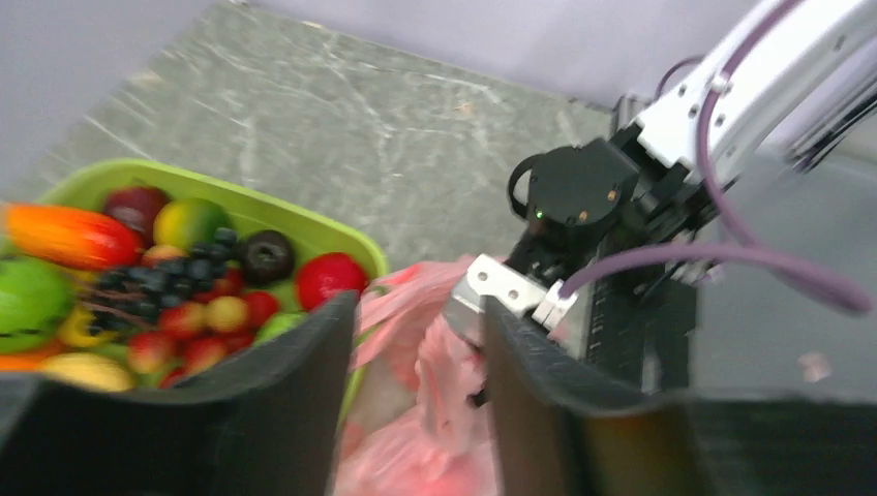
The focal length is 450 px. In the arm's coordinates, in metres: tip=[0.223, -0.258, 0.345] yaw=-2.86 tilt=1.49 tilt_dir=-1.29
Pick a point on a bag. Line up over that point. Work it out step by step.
Bag: pixel (415, 438)
Going straight down, the gripper lands at: (405, 446)
Error right in the image: about 0.007 m
Error up in the image: about 0.006 m
Image right, in the arm's axes = (cos(yaw), sin(yaw)) = (cos(-2.86), sin(-2.86)) = (-0.961, -0.278)
Image up, in the arm's axes = (-sin(yaw), cos(yaw)) = (0.278, -0.961)
Move = error right * image right + error up * image up = 0.007 * (-0.961, -0.278) + 0.006 * (0.278, -0.961) = (-0.005, -0.008) m
Goal = tip + move = (0.223, -0.258) + (-0.005, -0.008) = (0.218, -0.266) m
Distance to move = sqrt((-0.005)^2 + (-0.008)^2) = 0.009 m
Already lined up (within 0.02 m)? 0.009 < 0.02, so yes
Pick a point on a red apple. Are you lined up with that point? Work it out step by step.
Red apple: pixel (135, 204)
Going straight down, the gripper lands at: (405, 446)
Error right in the image: about -0.289 m
Error up in the image: about 0.224 m
Image right, in the arm's axes = (cos(yaw), sin(yaw)) = (cos(-2.86), sin(-2.86)) = (-0.961, -0.278)
Image up, in the arm's axes = (-sin(yaw), cos(yaw)) = (0.278, -0.961)
Move = error right * image right + error up * image up = -0.289 * (-0.961, -0.278) + 0.224 * (0.278, -0.961) = (0.340, -0.135) m
Goal = tip + move = (0.223, -0.258) + (0.340, -0.135) = (0.563, -0.393) m
Distance to move = sqrt(0.340^2 + (-0.135)^2) = 0.366 m
Lined up (within 0.02 m)? 0.366 >= 0.02, so no
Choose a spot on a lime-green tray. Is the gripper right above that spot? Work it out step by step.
Lime-green tray: pixel (318, 235)
Going straight down, the gripper lands at: (405, 446)
Error right in the image: about -0.104 m
Error up in the image: about 0.212 m
Image right, in the arm's axes = (cos(yaw), sin(yaw)) = (cos(-2.86), sin(-2.86)) = (-0.961, -0.278)
Image up, in the arm's axes = (-sin(yaw), cos(yaw)) = (0.278, -0.961)
Move = error right * image right + error up * image up = -0.104 * (-0.961, -0.278) + 0.212 * (0.278, -0.961) = (0.159, -0.175) m
Goal = tip + move = (0.223, -0.258) + (0.159, -0.175) = (0.382, -0.433) m
Distance to move = sqrt(0.159^2 + (-0.175)^2) = 0.236 m
Lined up (within 0.02 m)? 0.236 >= 0.02, so no
